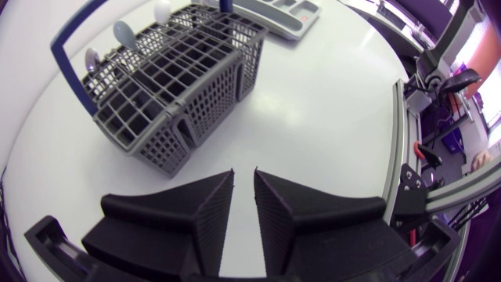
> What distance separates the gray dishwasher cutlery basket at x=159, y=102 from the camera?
5.5 inches
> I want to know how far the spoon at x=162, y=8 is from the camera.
7.4 inches
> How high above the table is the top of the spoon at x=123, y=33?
6.4 inches
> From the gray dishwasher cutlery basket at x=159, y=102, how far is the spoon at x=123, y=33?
3.9 inches
